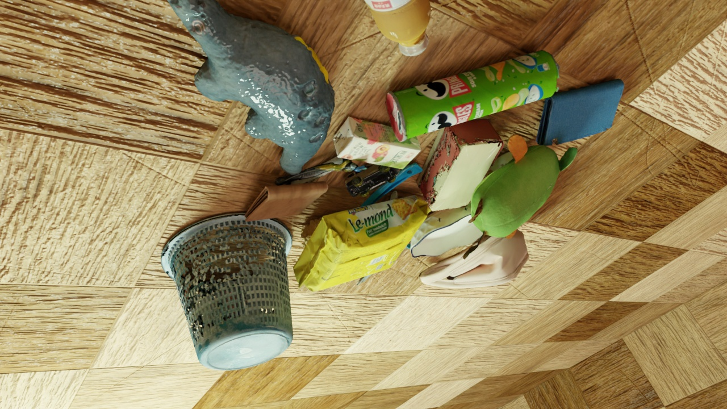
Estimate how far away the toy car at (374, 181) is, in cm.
84.5
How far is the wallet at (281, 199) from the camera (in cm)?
81.6
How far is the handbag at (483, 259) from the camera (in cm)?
112.8
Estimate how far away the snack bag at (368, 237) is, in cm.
90.6
